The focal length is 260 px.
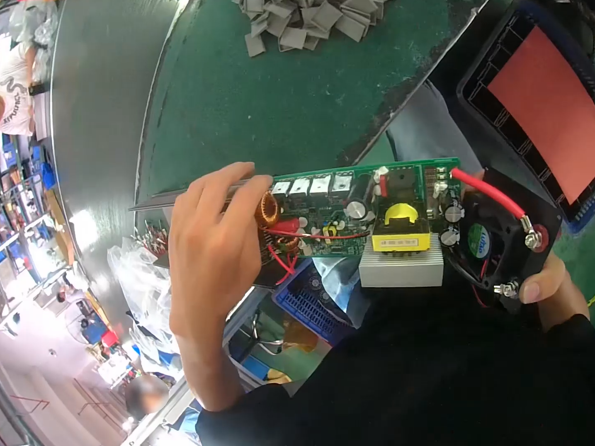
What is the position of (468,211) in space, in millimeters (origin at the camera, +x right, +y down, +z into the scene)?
(141, -9, 176)

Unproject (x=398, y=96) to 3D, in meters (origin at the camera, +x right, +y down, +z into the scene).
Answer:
(0.080, -0.101, 0.174)

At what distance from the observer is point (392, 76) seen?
16.7 centimetres

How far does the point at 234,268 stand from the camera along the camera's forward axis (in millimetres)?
192

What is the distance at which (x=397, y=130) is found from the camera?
422 mm

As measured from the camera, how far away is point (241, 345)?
1796mm

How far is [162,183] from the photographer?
1.157ft

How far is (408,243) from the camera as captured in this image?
17.4 centimetres

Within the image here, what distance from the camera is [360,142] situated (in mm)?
208

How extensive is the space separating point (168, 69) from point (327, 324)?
1.124 meters

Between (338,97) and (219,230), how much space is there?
144mm

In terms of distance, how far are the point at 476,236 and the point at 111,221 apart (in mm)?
773

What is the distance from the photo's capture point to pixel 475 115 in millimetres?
477

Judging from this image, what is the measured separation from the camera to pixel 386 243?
0.181 meters

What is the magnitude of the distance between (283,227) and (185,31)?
0.259 m

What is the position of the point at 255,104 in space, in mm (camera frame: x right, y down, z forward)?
(-42, -116, 229)
